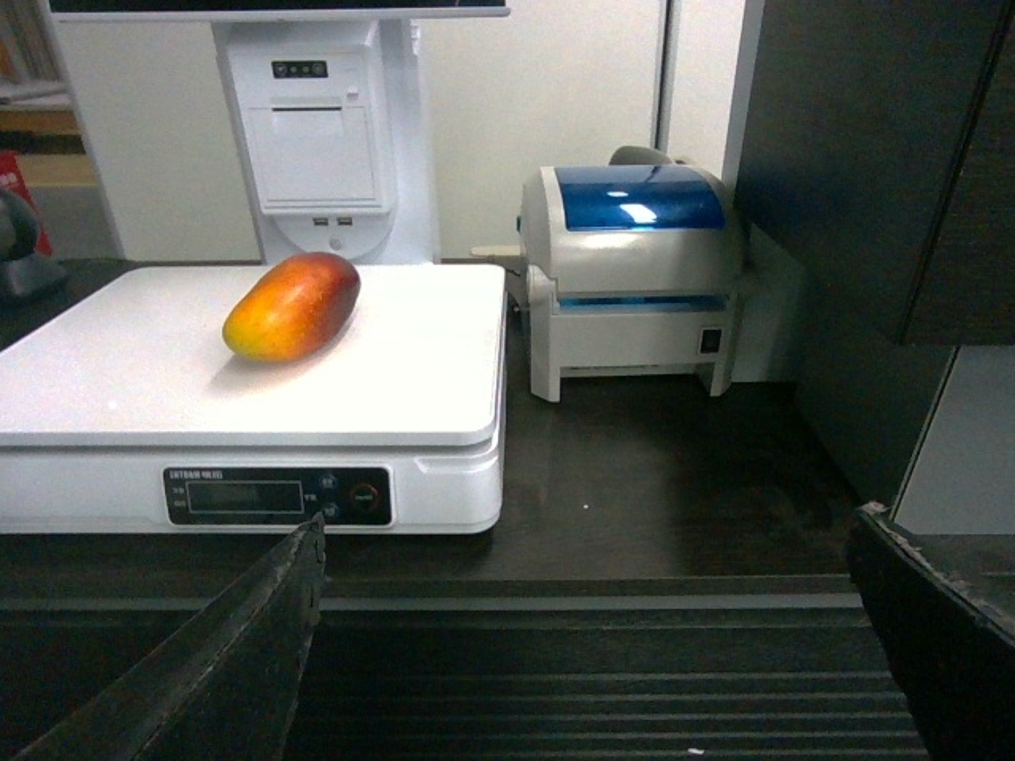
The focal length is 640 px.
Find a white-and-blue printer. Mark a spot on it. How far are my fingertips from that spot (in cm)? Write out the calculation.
Where the fingertips would meet: at (576, 539), depth: about 10.1 cm
White-and-blue printer: at (635, 278), depth: about 49.8 cm
Ahead = object depth - fingertip depth = 49.8 - 10.1 = 39.7 cm
Right of the fingertips: about 8.1 cm
Down from the fingertips: about -11.3 cm
Straight-line distance = sqrt(ahead^2 + right^2 + down^2) = sqrt(39.7^2 + 8.1^2 + (-11.3)^2) = 42.1 cm
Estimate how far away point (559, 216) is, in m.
0.496
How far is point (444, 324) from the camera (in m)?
0.487
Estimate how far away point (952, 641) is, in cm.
7.7
